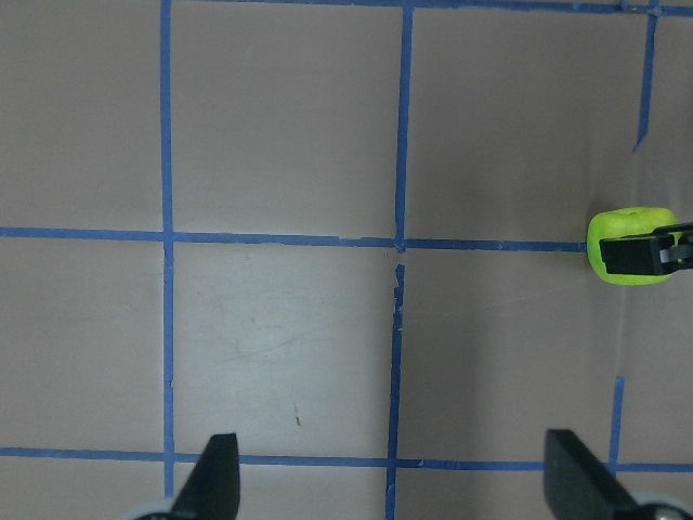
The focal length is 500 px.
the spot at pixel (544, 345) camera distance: 52.8 cm
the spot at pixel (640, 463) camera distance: 54.2 cm
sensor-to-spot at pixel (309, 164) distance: 50.9 cm
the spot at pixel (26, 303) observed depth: 52.4 cm
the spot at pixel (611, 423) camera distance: 53.8 cm
